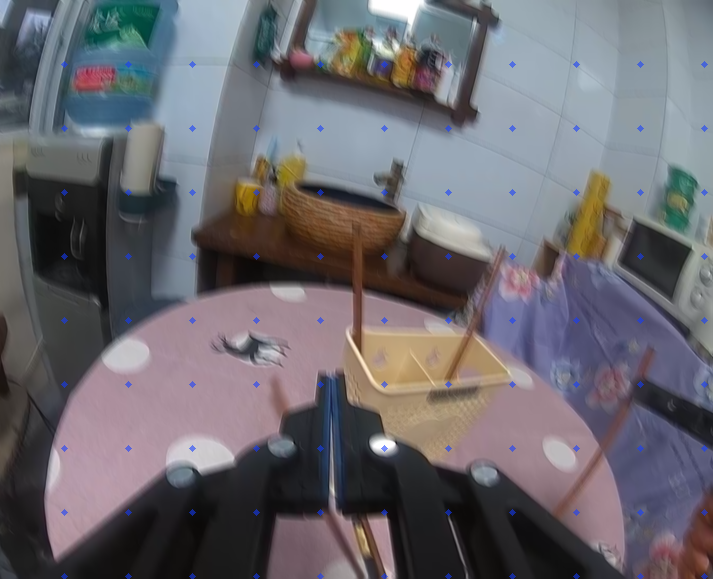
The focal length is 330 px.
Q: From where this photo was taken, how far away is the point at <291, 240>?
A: 90.6 centimetres.
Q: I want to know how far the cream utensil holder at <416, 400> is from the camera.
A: 22.1 centimetres.
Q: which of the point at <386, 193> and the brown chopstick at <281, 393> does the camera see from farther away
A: The point at <386, 193>.
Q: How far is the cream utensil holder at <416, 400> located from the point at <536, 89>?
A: 140.9 centimetres.
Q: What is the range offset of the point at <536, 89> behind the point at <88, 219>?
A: 45.7 centimetres.
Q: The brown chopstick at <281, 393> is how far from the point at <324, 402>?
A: 30.2 centimetres.
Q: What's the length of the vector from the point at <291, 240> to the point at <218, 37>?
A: 64.8 centimetres.
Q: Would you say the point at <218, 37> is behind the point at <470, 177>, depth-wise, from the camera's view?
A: Nope.
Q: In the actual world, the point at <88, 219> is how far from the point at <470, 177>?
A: 128.3 centimetres.
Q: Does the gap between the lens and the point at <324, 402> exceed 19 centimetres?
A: Nope.
